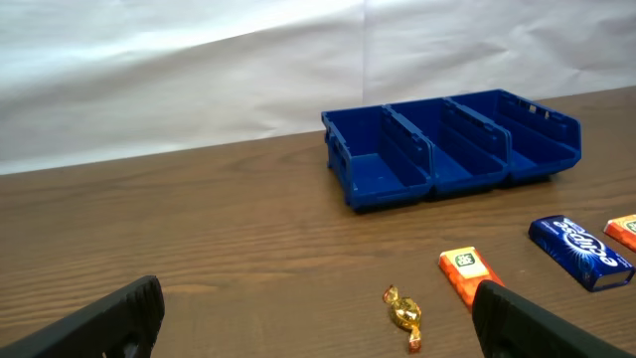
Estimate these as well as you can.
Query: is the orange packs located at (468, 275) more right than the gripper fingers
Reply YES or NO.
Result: YES
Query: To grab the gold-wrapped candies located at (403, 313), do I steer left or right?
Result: Relative to the end effector, the gold-wrapped candies located at (403, 313) falls on the right.
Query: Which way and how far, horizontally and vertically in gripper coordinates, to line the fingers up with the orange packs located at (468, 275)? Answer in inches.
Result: The in-plane displacement from the gripper axis to the orange packs located at (468, 275) amounts to 5.2 inches right and 5.2 inches down.
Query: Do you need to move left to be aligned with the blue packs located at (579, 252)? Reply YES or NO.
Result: NO
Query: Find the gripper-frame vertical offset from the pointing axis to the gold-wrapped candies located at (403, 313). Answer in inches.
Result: The TCP, moving up or down in gripper coordinates to center on the gold-wrapped candies located at (403, 313), needs to go 5.7 inches down.
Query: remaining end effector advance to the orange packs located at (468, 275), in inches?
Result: To be level with the orange packs located at (468, 275), the gripper must still advance 6.2 inches.
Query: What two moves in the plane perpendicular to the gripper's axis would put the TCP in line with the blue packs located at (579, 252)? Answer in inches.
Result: To center the blue packs located at (579, 252) on the tool axis, the gripper moves 9.1 inches right and 4.4 inches down.
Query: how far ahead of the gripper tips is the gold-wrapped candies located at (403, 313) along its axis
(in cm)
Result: Moving straight along its axis, the tool tip reaches the level of the gold-wrapped candies located at (403, 313) after 12.3 centimetres.
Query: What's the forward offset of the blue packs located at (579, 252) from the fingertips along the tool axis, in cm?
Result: To be level with the blue packs located at (579, 252), the gripper must still advance 17.3 centimetres.
